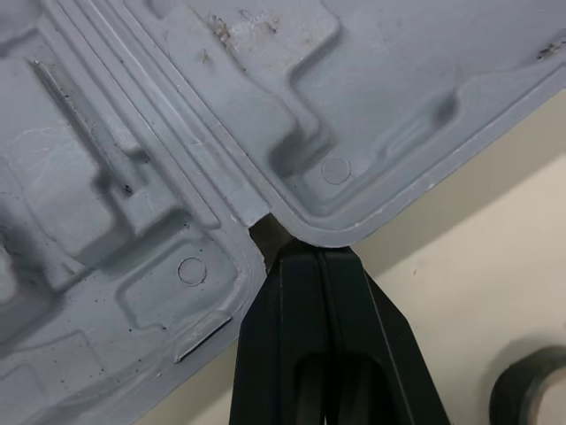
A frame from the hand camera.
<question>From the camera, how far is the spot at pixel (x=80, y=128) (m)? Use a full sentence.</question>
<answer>Relative to the camera, the spot at pixel (x=80, y=128) sits at a depth of 0.10 m.</answer>
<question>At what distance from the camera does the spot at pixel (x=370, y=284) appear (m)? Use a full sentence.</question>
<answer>The distance between the lens and the spot at pixel (x=370, y=284) is 0.07 m.</answer>
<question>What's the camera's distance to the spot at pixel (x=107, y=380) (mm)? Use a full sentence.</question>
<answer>Looking through the camera, the spot at pixel (x=107, y=380) is about 92 mm away.</answer>
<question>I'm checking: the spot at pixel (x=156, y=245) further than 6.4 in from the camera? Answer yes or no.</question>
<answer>no</answer>
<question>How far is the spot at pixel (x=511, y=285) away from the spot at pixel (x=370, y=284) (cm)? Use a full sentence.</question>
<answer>Taking depth into account, the spot at pixel (x=511, y=285) and the spot at pixel (x=370, y=284) are 6 cm apart.</answer>
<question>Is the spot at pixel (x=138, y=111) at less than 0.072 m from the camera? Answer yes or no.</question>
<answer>no</answer>
